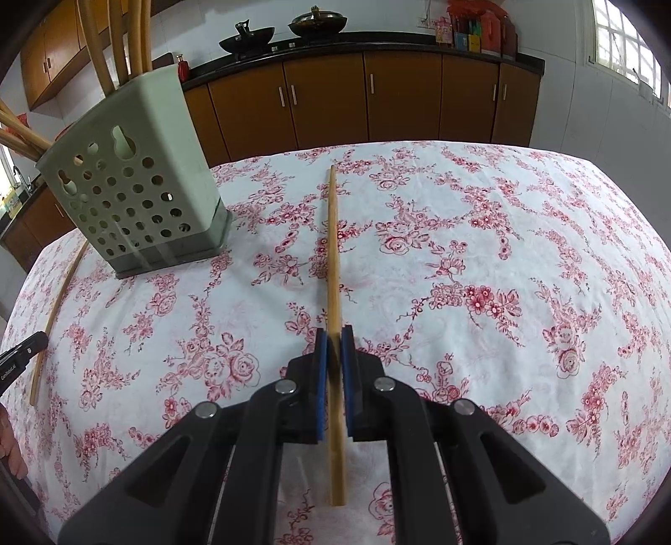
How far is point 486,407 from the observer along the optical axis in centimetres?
9.3

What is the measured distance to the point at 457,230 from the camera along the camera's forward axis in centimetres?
16.9

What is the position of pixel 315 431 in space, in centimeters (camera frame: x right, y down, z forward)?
(-0.5, 4.4, 6.3)

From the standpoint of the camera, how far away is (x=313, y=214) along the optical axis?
0.195m

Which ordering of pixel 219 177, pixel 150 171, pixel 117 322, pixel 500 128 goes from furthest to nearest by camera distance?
pixel 500 128, pixel 219 177, pixel 117 322, pixel 150 171

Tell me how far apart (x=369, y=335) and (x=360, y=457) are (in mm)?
60

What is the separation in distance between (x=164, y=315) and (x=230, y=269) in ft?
0.190

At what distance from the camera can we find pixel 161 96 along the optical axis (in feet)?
0.306

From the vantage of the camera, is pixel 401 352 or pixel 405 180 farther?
pixel 405 180

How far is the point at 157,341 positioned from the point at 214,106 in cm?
125.0

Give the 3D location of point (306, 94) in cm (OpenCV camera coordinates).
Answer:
(-13.0, -82.8, 97.6)

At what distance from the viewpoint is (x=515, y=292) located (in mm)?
130

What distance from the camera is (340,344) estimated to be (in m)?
0.119

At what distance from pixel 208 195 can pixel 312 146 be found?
1190mm

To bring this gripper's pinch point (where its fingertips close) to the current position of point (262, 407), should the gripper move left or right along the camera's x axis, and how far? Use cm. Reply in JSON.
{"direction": "left", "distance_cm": 2.2}

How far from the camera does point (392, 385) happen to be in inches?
3.02

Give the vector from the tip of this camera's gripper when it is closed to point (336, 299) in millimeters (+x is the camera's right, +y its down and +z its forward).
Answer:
(0, -22, 9)

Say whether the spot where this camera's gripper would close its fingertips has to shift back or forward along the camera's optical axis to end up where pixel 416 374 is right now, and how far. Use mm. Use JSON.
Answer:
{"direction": "back", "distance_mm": 19}

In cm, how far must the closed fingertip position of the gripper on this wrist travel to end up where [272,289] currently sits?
5.2

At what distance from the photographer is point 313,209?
7.84 inches

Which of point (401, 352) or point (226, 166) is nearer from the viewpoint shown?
point (401, 352)

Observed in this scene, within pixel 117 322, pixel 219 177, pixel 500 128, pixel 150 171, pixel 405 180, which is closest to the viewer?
pixel 150 171

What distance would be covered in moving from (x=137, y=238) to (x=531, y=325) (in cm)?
27.1

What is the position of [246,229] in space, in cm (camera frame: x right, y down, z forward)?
(-6.9, -3.4, 19.2)

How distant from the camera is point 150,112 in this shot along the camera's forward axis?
90 millimetres

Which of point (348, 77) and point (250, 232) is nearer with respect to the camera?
point (250, 232)

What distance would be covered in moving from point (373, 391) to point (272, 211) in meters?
0.168
